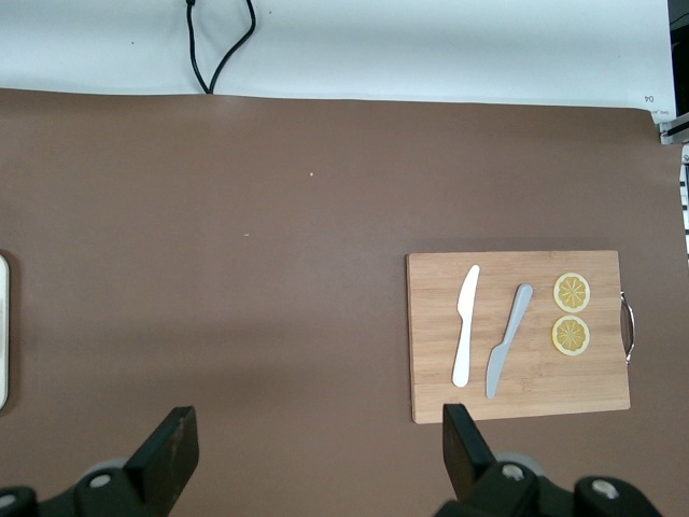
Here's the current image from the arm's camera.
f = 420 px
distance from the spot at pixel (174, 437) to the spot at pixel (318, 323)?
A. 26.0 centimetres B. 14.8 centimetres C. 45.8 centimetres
C
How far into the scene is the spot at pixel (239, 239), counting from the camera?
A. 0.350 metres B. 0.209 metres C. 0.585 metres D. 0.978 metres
C
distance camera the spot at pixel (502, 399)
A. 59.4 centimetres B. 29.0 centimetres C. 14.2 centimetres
A
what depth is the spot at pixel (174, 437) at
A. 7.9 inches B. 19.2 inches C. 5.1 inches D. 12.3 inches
C
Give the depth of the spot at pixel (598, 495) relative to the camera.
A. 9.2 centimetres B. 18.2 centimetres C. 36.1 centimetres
A
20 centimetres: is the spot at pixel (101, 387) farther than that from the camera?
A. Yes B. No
A
